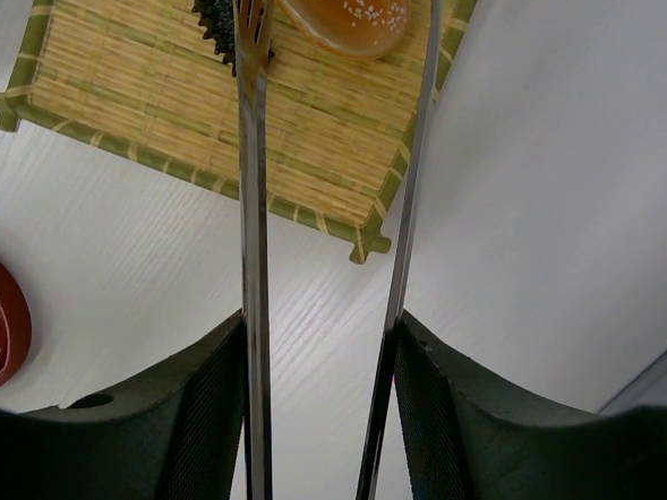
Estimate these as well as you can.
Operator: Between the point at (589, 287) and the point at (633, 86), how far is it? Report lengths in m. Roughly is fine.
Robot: 0.11 meters
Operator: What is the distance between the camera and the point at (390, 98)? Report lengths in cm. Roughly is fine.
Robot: 23 centimeters
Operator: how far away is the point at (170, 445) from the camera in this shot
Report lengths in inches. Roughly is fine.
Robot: 3 inches
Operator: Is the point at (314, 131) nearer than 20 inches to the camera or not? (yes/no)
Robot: Yes
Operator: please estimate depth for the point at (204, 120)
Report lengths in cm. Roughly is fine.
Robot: 24 centimeters
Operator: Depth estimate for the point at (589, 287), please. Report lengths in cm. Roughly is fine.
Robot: 26 centimeters
